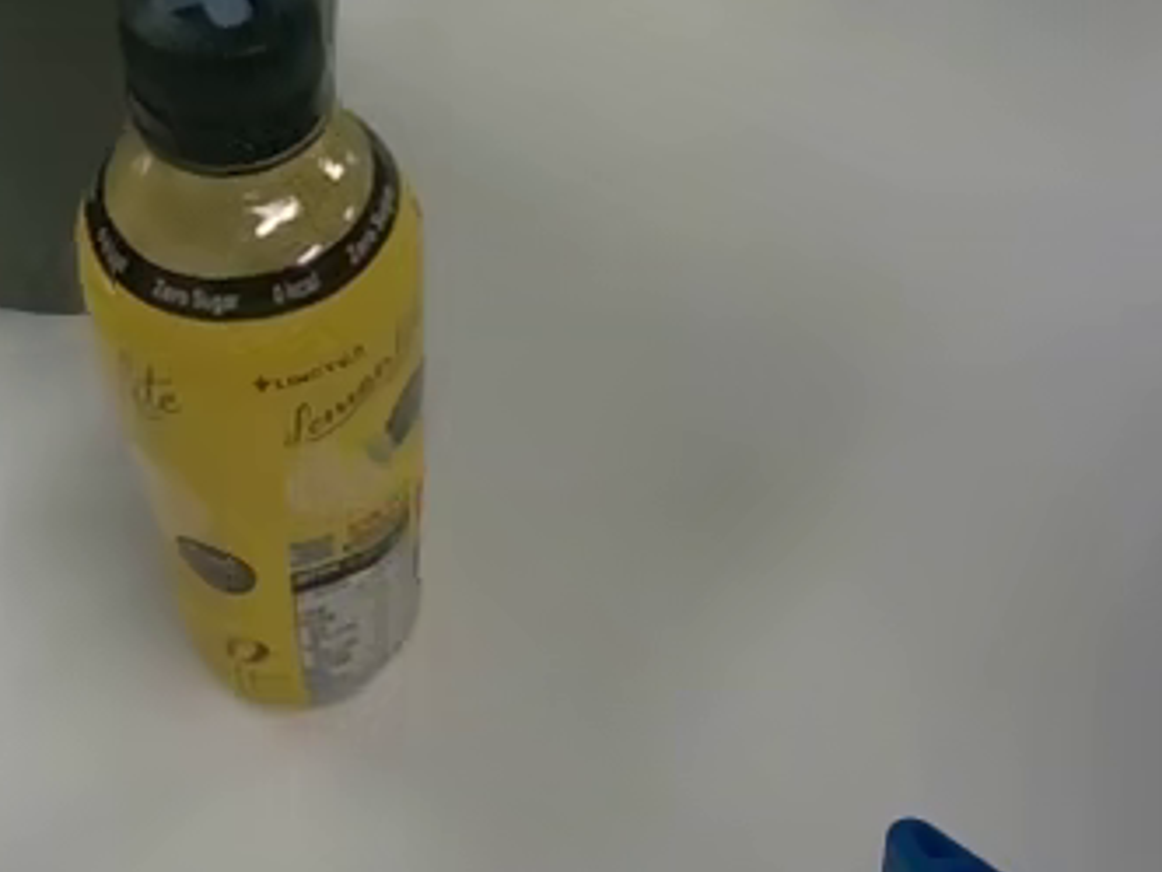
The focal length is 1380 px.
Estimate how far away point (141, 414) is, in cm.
25.4
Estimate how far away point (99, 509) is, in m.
0.397
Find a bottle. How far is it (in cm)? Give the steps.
Position in the image: (253, 292)
Endpoints: (94, 326), (416, 317)
Apparent size = √((416 - 94)² + (326 - 317)²) = 322 px
Real size ≈ 5.7 cm
Distance from the camera = focal length × real size / apparent size = 1380 × 5.7 / 322 = 24.4 cm
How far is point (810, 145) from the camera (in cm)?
46.7
